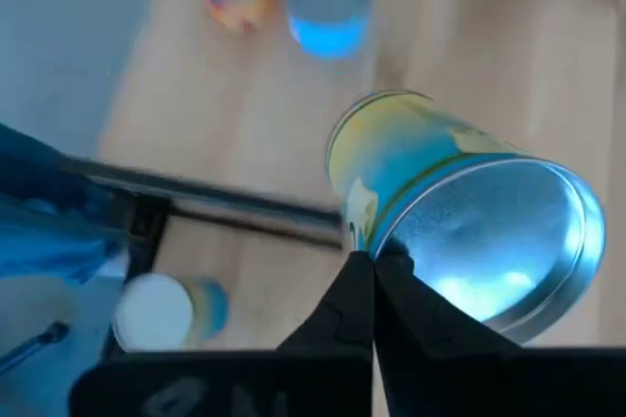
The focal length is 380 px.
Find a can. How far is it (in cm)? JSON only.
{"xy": [489, 212], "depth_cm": 10.9}
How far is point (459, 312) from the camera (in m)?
0.069
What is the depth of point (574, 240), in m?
0.109
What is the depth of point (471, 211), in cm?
10.8
